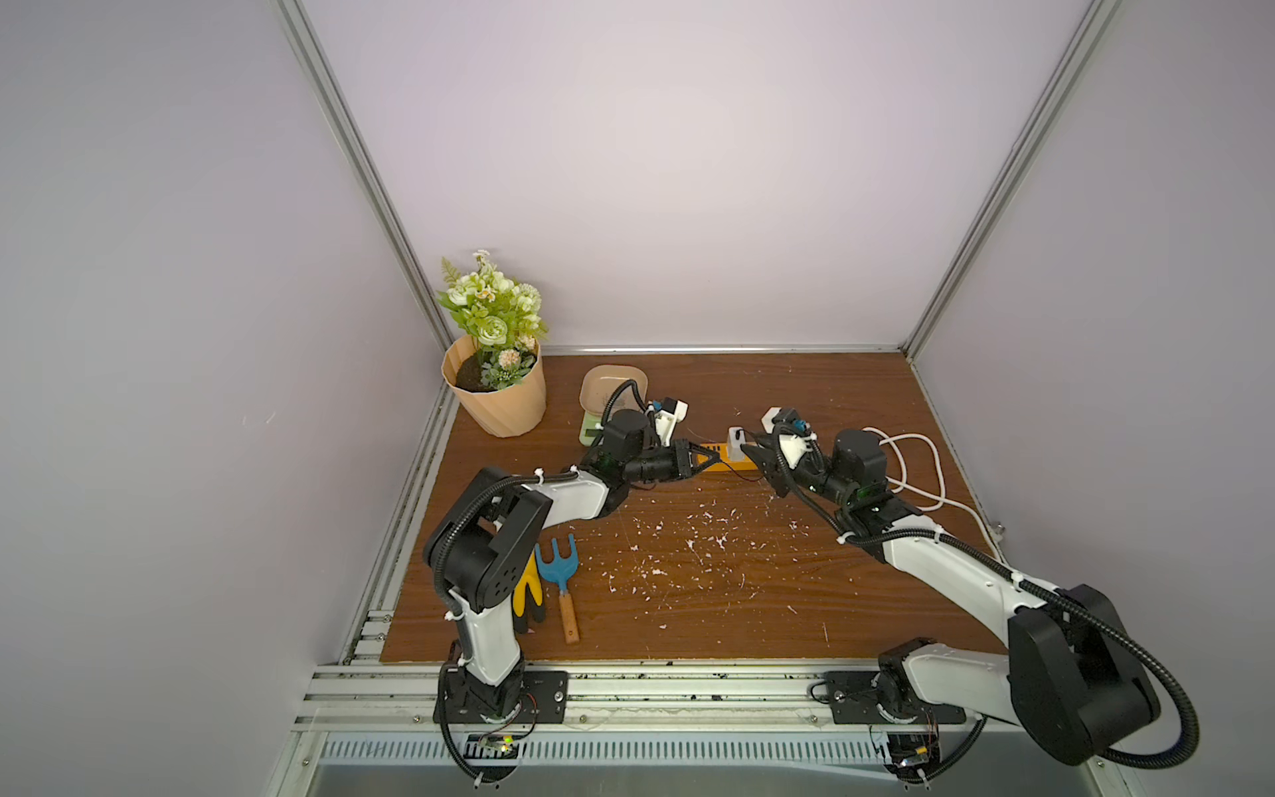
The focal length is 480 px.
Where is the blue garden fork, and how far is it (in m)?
(558, 567), 0.870 m
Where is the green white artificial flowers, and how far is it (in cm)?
(501, 318), 92.0 cm
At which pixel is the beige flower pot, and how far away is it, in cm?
(503, 386), 92.1 cm
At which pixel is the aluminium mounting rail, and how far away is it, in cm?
(736, 693), 76.3 cm
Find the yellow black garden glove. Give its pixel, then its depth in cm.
(531, 583), 84.7 cm
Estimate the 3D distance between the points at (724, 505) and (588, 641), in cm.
35.4
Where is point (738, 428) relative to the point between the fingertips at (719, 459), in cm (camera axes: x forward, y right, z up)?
9.6, 5.0, 4.9
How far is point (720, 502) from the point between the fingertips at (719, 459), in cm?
14.2
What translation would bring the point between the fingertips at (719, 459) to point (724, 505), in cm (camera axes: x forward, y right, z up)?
9.8, 2.4, -10.5
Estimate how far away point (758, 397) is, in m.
1.15
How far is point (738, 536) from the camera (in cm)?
92.4
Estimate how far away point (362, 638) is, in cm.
84.4
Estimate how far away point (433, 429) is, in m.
1.15
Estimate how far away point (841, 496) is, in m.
0.69
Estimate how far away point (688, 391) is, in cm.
115.7
